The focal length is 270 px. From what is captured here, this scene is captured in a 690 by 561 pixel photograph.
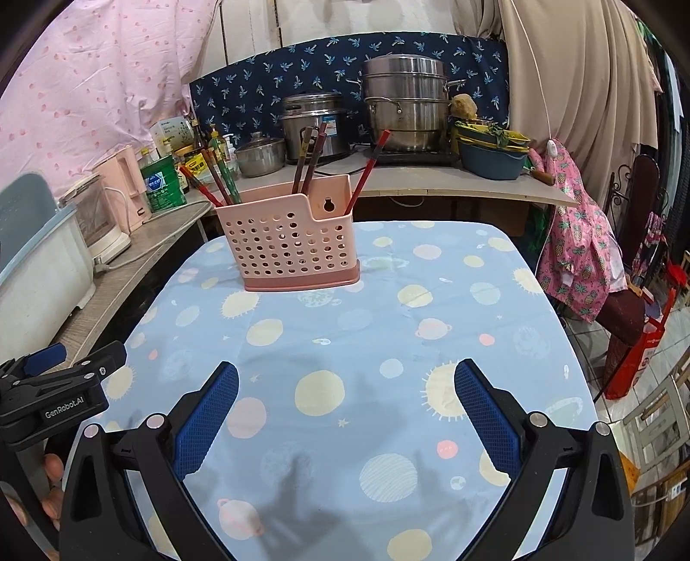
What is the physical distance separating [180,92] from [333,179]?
44.58 inches

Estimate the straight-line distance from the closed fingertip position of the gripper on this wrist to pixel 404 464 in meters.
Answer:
0.140

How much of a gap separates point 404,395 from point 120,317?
0.556 meters

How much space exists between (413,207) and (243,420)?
654mm

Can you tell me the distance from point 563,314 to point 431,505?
1.465 metres

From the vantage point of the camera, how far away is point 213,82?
32.97 inches

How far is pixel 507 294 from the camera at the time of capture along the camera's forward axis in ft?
1.086

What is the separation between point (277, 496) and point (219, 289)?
1.118ft

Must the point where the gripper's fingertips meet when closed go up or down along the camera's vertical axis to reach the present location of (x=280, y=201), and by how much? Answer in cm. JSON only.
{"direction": "up", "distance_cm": 14.5}

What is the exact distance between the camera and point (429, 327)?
1.010ft

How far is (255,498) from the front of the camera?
0.576 feet

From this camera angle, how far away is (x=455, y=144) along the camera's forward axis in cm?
74.8

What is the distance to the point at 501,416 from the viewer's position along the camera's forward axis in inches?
2.65

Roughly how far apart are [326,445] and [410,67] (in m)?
0.860

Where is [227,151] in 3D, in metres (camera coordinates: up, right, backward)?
(0.585, -0.507, -0.941)

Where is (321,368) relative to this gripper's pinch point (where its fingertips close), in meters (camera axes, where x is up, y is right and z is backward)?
(-0.049, -0.028, -0.154)

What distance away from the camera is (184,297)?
0.413m

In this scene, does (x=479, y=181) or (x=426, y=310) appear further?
(x=479, y=181)

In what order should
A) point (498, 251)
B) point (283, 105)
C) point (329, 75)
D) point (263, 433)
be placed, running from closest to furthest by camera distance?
point (263, 433), point (498, 251), point (283, 105), point (329, 75)

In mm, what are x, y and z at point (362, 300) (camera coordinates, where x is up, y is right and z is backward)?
(-14, 21, -362)

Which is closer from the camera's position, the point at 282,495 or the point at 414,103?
the point at 282,495

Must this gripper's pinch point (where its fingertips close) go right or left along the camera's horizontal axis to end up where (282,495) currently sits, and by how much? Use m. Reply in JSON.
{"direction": "left", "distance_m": 0.058}

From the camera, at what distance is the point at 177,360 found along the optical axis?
308 mm

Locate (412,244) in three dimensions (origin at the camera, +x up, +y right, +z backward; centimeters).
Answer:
(8.0, 11.5, -45.6)

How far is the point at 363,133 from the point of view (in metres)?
1.050

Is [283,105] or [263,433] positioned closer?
[263,433]

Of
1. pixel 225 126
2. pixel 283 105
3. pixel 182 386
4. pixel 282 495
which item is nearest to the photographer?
pixel 282 495
